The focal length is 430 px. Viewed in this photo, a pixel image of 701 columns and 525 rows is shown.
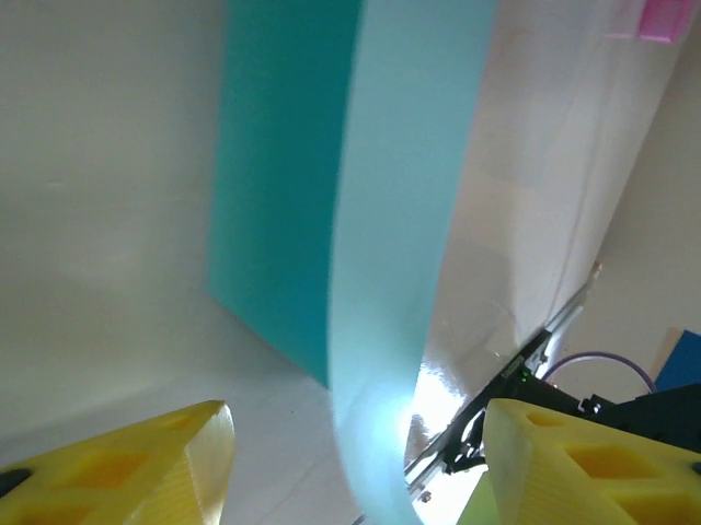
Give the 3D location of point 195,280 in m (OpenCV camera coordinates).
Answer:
(-0.038, 0.005, 0.105)

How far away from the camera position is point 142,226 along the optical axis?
89 mm

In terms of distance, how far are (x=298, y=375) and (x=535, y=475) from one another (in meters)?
0.10

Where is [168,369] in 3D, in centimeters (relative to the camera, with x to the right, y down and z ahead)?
(-4.7, 2.7, 10.9)

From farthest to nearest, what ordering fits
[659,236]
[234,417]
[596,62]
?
[659,236], [596,62], [234,417]

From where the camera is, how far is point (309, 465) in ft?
0.62

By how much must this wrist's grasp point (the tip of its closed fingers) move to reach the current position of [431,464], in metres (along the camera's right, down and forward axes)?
(0.063, 0.128, 0.251)

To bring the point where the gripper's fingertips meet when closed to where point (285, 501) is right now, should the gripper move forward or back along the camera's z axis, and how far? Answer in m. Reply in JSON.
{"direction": "forward", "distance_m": 0.091}

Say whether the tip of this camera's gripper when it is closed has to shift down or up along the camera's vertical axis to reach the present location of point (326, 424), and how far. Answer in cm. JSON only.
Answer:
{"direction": "down", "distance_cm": 3.5}

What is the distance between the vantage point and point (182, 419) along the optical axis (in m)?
0.08

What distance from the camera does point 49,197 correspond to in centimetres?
7.5

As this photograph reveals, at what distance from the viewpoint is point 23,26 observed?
2.51 inches

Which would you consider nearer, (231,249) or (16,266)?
(16,266)

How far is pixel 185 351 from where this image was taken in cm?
11.1

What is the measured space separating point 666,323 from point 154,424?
27.75 inches

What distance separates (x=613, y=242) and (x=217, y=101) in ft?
2.15

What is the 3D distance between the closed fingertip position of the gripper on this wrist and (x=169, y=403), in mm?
54

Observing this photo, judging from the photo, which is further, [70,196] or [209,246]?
[209,246]

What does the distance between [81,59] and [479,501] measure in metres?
0.15

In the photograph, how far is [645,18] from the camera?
0.30m

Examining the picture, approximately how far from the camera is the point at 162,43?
0.257 feet

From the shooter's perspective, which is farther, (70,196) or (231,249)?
(231,249)

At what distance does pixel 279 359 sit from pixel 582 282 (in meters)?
0.52

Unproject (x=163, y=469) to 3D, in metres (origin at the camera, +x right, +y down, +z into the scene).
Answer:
(-0.028, 0.032, 0.065)

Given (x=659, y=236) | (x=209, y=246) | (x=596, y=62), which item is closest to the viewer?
(x=209, y=246)

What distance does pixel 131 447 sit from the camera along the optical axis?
72 mm

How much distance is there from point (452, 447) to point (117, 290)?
0.34 meters
